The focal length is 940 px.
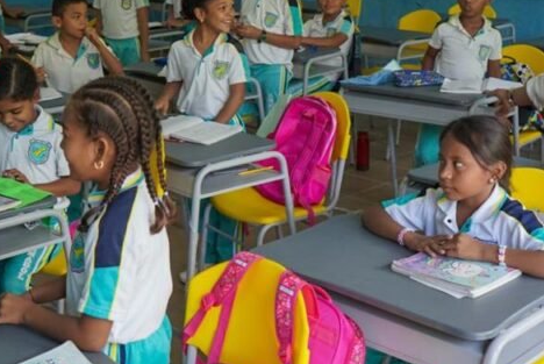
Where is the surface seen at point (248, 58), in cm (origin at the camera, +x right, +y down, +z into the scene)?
(-12, -62, 473)

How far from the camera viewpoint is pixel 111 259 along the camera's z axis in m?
1.72

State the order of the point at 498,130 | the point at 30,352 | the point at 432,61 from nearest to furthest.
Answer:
1. the point at 30,352
2. the point at 498,130
3. the point at 432,61

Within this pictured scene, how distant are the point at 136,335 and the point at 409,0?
19.6 ft

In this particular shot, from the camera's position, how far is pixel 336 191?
140 inches

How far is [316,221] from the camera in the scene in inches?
144

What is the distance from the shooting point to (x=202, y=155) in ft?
10.1

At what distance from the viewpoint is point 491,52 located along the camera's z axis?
4.60 meters

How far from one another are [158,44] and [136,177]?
15.4 feet

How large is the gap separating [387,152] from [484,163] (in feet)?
11.2

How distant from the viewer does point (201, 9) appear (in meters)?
3.73

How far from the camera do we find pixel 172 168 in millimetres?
3095

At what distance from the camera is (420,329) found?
1.84 metres

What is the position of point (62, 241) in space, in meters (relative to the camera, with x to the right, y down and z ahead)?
(-0.59, 0.17, 2.65)

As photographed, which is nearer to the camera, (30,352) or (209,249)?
(30,352)

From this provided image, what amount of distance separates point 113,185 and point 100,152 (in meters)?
0.07

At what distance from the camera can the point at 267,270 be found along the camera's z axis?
5.72ft

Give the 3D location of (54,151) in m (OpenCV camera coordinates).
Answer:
(-0.71, -0.10, 3.06)

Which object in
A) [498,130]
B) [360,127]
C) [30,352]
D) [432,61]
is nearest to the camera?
[30,352]

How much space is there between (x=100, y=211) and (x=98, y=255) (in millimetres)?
103

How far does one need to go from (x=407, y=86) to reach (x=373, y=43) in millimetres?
2109

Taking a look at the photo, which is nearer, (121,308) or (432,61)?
(121,308)

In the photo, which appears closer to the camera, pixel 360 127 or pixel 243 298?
pixel 243 298
